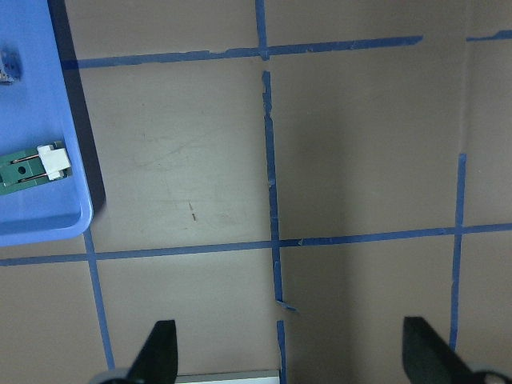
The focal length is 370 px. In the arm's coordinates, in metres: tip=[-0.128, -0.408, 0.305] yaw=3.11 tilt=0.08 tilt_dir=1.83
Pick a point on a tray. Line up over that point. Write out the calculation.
Tray: pixel (47, 228)
Going straight down, the gripper lands at: (263, 192)
Error right in the picture ≈ -0.264 m
Error up in the picture ≈ -0.033 m
Picture right, in the arm's axes = (cos(yaw), sin(yaw)) = (cos(3.11), sin(3.11)) = (-1.000, 0.032)
Picture up, in the arm's axes = (-sin(yaw), cos(yaw)) = (-0.032, -1.000)
Move = error right × picture right + error up × picture up = -0.264 × (-1.000, 0.032) + (-0.033) × (-0.032, -1.000) = (0.265, 0.025) m
Target = tip + move = (-0.128, -0.408) + (0.265, 0.025) = (0.137, -0.383) m
Length of the move = √(0.265² + 0.025²) = 0.266 m
Lined up already (within 0.02 m)? 0.266 ≥ 0.02, so no
